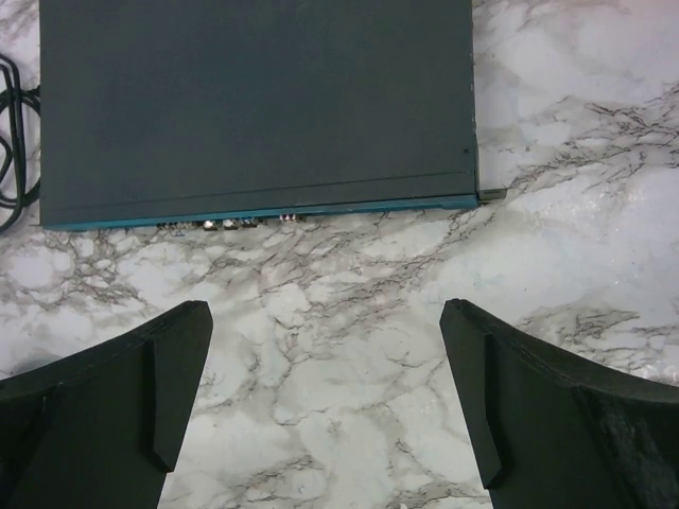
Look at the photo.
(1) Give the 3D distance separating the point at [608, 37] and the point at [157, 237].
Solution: They're about 435mm apart.
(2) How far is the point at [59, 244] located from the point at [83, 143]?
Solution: About 144mm apart.
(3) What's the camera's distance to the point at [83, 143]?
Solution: 418mm, roughly.
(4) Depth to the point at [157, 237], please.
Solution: About 439mm.
